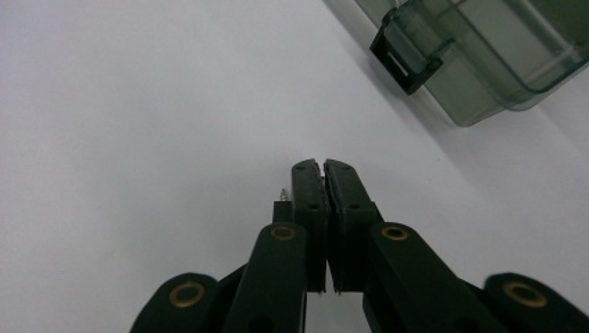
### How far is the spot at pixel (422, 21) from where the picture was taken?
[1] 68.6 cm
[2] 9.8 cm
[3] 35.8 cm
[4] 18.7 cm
2

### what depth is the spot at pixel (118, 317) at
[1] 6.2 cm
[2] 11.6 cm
2

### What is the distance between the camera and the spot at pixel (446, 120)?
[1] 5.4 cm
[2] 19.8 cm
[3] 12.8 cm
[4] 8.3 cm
3

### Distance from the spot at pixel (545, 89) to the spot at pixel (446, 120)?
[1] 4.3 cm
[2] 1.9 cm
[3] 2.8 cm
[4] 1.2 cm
1

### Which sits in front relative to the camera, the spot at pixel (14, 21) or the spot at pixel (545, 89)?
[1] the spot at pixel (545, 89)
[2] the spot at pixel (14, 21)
1

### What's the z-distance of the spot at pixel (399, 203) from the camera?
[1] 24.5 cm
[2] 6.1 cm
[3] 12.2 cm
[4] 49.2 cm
3

